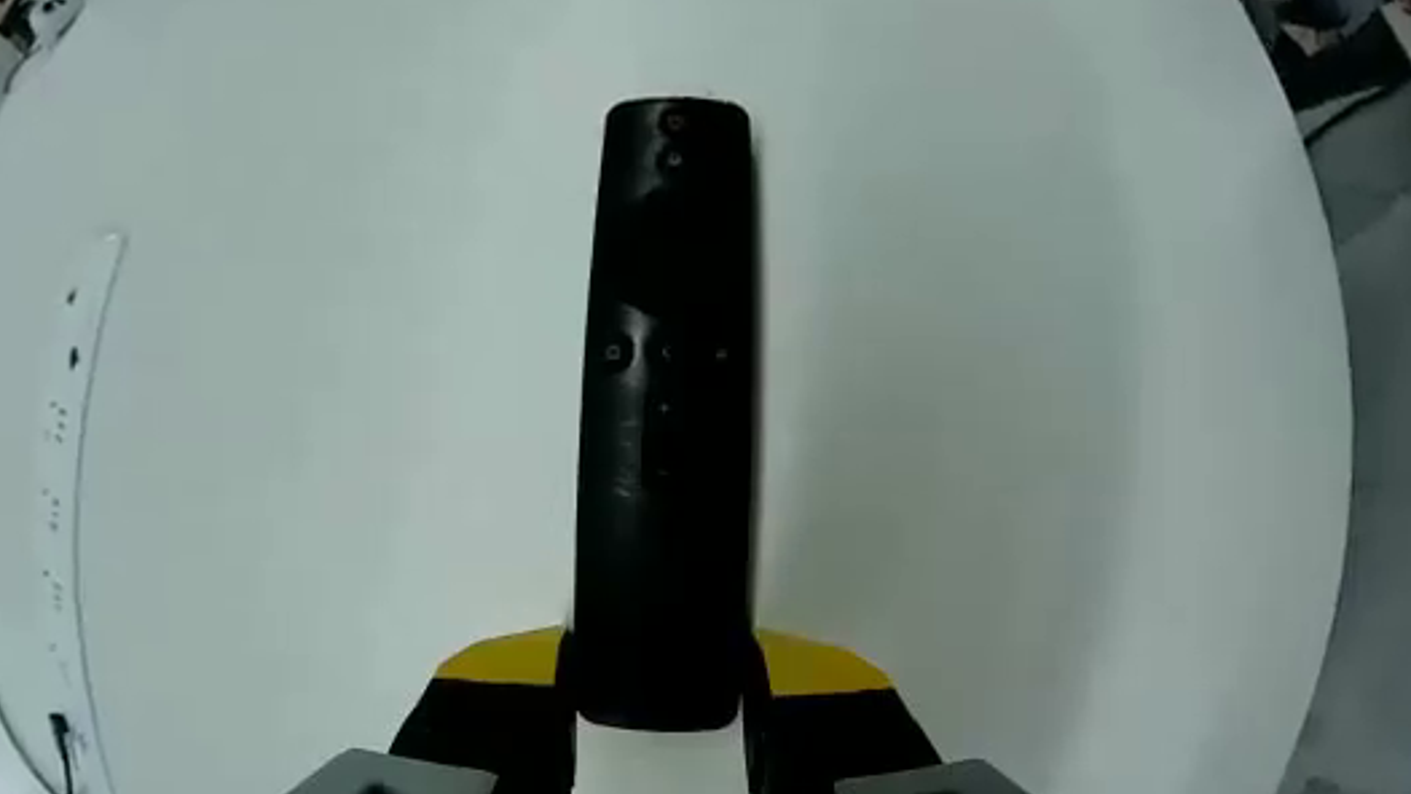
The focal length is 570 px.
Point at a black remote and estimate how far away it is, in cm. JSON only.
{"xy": [666, 411], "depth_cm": 11.2}
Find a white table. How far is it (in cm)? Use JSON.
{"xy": [1071, 328], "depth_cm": 13.4}
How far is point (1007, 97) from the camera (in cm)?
15.0
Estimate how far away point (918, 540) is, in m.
0.13
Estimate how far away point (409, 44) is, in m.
0.16
